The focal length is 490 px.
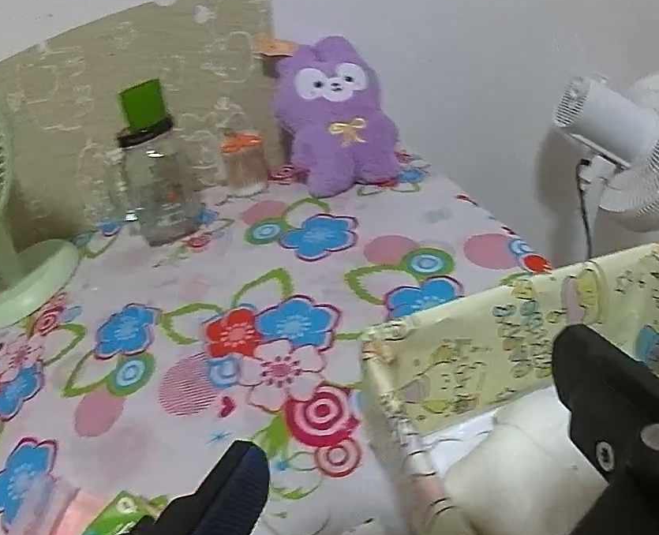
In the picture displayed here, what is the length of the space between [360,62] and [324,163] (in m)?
0.159

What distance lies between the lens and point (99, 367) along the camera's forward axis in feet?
1.339

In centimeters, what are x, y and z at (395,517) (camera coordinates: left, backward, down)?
(-3.2, -24.6, 14.0)

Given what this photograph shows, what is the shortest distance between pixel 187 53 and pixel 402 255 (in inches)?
16.47

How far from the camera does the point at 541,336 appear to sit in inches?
9.98

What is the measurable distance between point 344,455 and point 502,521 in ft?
0.376

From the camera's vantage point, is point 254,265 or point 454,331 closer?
point 454,331

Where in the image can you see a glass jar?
(155,185)

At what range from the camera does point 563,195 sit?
896 millimetres

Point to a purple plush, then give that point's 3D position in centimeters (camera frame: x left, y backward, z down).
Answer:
(339, 116), at (-0.7, -57.9, -18.5)

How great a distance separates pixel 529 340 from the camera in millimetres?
252

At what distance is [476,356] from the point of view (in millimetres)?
247

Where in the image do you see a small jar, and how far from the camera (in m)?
(245, 165), 0.622 m

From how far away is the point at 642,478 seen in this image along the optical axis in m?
0.050

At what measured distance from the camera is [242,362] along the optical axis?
37.8 centimetres

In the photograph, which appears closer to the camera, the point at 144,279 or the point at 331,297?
the point at 331,297

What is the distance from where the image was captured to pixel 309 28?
2.072 feet

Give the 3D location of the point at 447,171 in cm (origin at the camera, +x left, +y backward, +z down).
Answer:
(-19.6, -80.4, -16.6)

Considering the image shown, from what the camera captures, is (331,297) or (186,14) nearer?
(331,297)

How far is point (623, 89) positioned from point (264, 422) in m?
0.907
